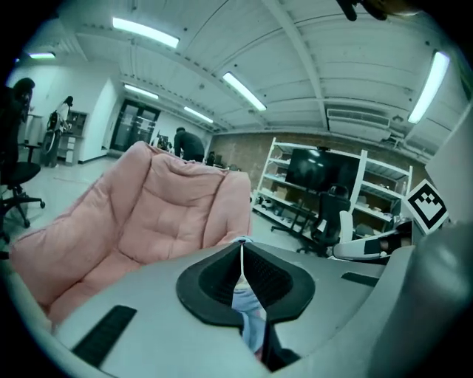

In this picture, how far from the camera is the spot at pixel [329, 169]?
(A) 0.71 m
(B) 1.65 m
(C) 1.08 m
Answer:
B
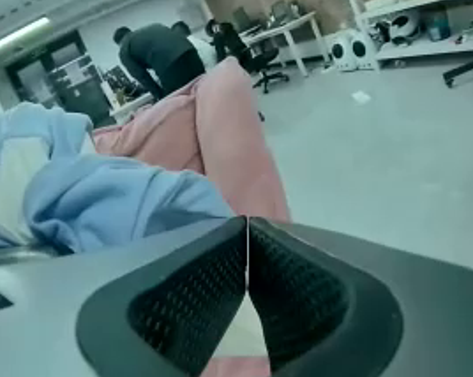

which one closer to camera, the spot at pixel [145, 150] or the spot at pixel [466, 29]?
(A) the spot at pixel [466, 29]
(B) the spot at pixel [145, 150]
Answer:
B
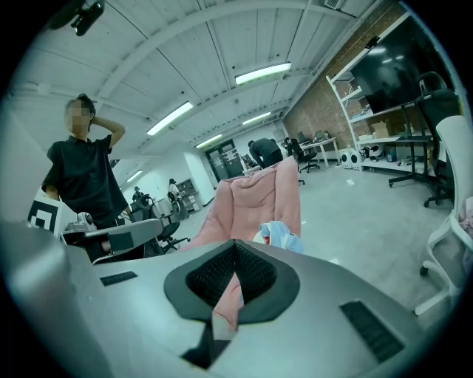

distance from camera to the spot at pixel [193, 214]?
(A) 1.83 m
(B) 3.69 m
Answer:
B
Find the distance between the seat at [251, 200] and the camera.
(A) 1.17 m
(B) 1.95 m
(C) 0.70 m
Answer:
C
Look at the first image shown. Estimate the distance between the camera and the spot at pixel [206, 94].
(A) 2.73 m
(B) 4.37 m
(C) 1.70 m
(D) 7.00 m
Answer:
A
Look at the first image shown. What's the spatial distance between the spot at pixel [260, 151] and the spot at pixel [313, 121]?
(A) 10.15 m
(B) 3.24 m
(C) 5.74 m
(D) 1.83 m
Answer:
D
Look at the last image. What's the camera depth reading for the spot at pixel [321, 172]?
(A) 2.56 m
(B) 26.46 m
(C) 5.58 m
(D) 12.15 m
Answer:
A
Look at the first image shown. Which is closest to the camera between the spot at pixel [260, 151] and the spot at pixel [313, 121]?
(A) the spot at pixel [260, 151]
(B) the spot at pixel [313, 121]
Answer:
B
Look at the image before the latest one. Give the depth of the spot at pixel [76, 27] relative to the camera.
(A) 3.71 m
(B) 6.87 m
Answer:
A
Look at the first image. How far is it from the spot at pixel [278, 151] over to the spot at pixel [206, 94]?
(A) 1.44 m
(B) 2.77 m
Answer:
B
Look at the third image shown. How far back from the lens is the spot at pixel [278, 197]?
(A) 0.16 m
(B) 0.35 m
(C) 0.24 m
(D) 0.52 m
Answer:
D
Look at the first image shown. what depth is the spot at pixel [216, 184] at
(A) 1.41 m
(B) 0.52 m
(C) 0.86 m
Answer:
B
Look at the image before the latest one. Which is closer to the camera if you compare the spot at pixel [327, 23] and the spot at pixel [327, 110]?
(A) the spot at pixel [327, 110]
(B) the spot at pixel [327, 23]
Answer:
A
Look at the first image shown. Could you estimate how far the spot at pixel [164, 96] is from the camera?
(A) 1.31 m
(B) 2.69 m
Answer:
B
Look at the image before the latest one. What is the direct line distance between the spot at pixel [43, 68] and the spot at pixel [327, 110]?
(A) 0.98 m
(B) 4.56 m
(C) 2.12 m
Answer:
B
